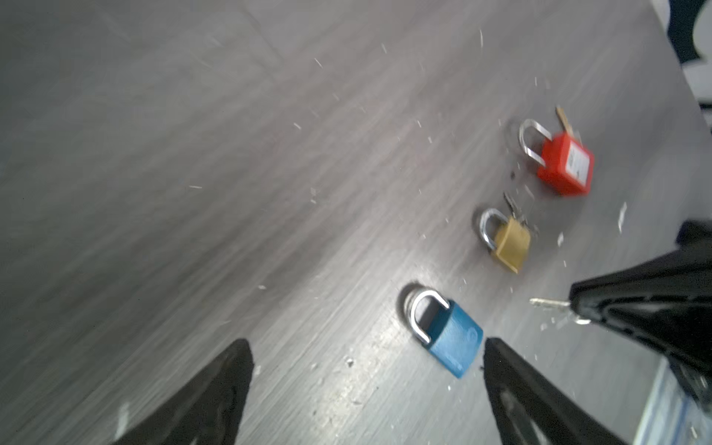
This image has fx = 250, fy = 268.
[INFO] required vertical end effector shift to the red padlock located at (x=566, y=163), wrist frame: up: 0.025 metres
